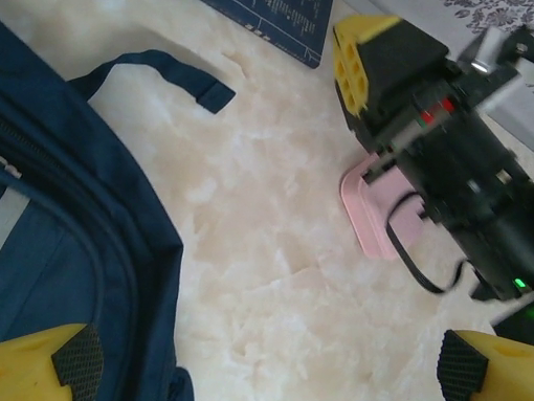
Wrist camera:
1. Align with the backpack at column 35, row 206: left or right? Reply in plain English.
From the hand's current position, the backpack at column 35, row 206 is to the left.
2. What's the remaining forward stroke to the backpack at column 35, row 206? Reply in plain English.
Along the tool axis, the backpack at column 35, row 206 sits beyond the tool tip by 8.0 cm.
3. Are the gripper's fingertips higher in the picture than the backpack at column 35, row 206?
No.
